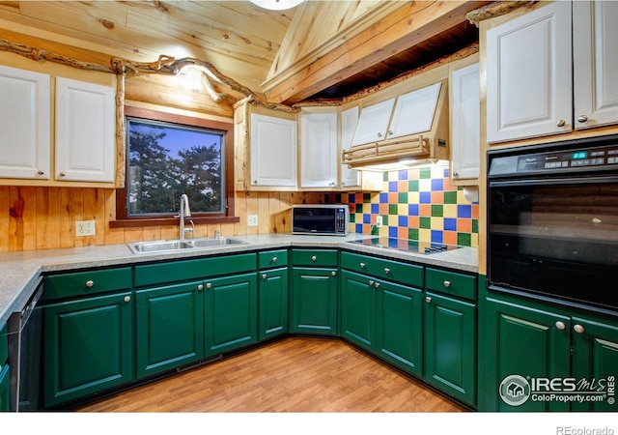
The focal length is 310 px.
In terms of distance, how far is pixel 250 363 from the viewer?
7.76ft

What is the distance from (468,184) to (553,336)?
99 cm

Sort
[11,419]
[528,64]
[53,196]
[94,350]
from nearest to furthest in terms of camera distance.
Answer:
1. [11,419]
2. [528,64]
3. [94,350]
4. [53,196]

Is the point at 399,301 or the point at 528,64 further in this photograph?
the point at 399,301

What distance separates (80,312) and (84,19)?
198 centimetres

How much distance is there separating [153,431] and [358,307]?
5.20 ft

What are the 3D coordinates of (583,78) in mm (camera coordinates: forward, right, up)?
(1328, 1172, 591)

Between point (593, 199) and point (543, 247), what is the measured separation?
0.29 metres

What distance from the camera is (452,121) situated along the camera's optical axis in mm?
2141

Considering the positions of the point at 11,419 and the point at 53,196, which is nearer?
the point at 11,419

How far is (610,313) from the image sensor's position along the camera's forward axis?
1275 mm

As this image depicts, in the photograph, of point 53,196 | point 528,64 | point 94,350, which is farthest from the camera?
point 53,196

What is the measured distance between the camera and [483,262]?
1699 mm

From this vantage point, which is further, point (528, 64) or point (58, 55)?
point (58, 55)

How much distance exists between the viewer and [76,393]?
181 cm

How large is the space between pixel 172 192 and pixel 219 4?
5.16 feet

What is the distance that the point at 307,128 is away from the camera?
3.06 metres

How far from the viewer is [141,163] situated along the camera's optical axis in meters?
2.62

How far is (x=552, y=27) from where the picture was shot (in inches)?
55.7

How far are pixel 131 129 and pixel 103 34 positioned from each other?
2.21 feet

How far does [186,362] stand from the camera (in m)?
2.21

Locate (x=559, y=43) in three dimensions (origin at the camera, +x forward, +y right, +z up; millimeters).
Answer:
(1393, 1121, 780)

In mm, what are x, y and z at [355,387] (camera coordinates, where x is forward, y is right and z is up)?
(2078, 313, -1131)
